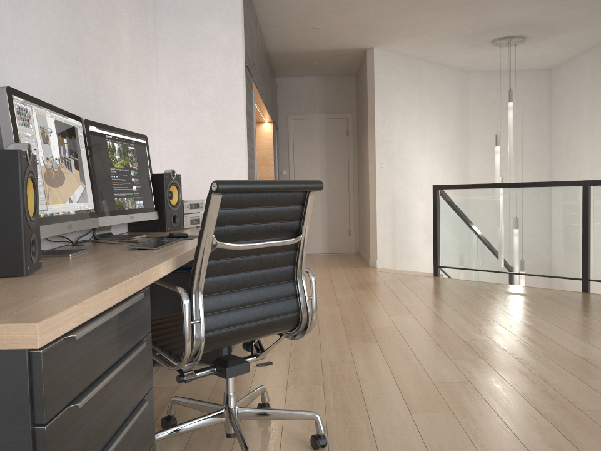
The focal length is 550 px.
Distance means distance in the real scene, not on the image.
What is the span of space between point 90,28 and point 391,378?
2276 mm

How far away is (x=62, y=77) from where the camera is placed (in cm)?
235

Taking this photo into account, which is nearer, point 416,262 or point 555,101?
point 416,262

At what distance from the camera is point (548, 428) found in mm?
2197

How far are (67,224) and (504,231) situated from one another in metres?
4.55

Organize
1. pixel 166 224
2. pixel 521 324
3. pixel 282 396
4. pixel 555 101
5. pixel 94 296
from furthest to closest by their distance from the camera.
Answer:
pixel 555 101
pixel 521 324
pixel 166 224
pixel 282 396
pixel 94 296

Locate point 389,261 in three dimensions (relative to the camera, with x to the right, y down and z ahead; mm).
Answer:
(1138, 454, 7071)

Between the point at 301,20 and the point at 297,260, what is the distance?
423 cm

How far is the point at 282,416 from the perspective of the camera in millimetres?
2031

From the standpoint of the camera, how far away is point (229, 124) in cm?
386

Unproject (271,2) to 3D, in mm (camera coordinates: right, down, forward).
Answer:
(-263, -2044, 5062)

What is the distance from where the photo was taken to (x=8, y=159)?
140 cm

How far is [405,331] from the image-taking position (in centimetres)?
376

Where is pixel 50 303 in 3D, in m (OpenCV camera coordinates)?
(-0.48, 0.15, 1.06)

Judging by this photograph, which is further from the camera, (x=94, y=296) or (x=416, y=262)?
(x=416, y=262)

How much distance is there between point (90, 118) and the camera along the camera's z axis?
2.65 m

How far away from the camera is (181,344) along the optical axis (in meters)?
1.90

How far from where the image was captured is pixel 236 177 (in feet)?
12.7

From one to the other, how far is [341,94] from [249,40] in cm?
412

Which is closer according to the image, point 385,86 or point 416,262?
point 385,86

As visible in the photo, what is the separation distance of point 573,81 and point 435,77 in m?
1.86

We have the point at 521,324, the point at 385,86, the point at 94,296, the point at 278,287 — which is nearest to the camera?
the point at 94,296

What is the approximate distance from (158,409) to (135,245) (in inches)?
32.5
